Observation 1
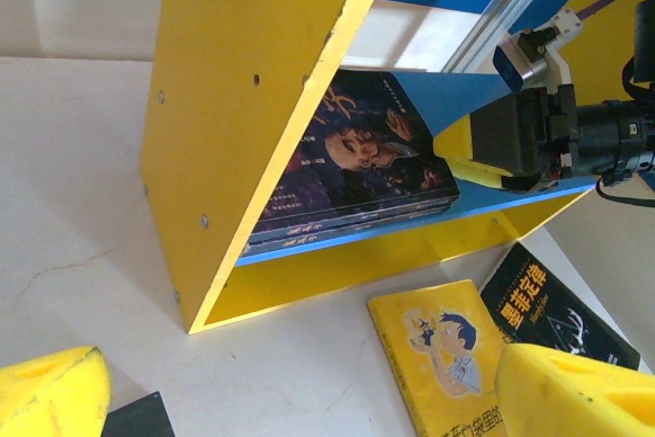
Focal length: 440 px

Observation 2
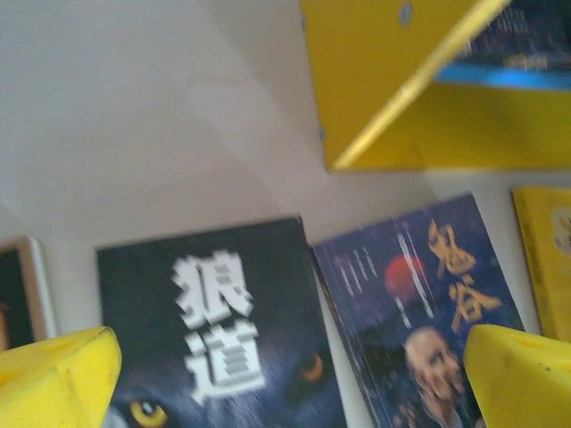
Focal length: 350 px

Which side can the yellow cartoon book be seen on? right
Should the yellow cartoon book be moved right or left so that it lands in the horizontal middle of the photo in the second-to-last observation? left
